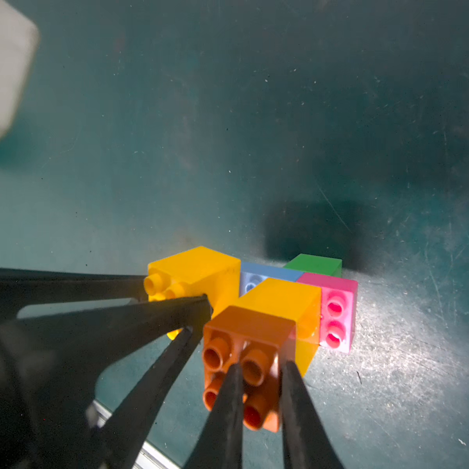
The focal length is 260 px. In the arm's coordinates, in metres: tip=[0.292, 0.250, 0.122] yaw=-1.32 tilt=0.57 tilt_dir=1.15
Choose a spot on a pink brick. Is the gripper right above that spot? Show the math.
Pink brick: at (337, 289)
Going straight down, the gripper lands at: (256, 381)
Offset right in the image ≈ 0.019 m
Offset up in the image ≈ 0.020 m
Image right, in the arm's axes = (cos(yaw), sin(yaw)) = (cos(-1.32), sin(-1.32)) = (0.248, -0.969)
Image up, in the arm's axes = (-sin(yaw), cos(yaw)) = (0.969, 0.248)
Move = offset right × image right + offset up × image up = 0.019 × (0.248, -0.969) + 0.020 × (0.969, 0.248) = (0.024, -0.013) m
Goal = tip + move = (0.292, 0.250) + (0.024, -0.013) = (0.316, 0.237) m
Distance to move = √(0.024² + (-0.013)²) = 0.027 m
Lined up (within 0.02 m)? 0.027 ≥ 0.02, so no
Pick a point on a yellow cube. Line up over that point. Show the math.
Yellow cube: at (196, 272)
Going straight down, the gripper lands at: (256, 381)
Offset right in the image ≈ -0.048 m
Offset up in the image ≈ 0.025 m
Image right, in the arm's axes = (cos(yaw), sin(yaw)) = (cos(-1.32), sin(-1.32)) = (0.248, -0.969)
Image up, in the arm's axes = (-sin(yaw), cos(yaw)) = (0.969, 0.248)
Move = offset right × image right + offset up × image up = -0.048 × (0.248, -0.969) + 0.025 × (0.969, 0.248) = (0.012, 0.053) m
Goal = tip + move = (0.292, 0.250) + (0.012, 0.053) = (0.304, 0.303) m
Distance to move = √(0.012² + 0.053²) = 0.054 m
Lined up before the move (within 0.02 m)? 0.054 ≥ 0.02, so no
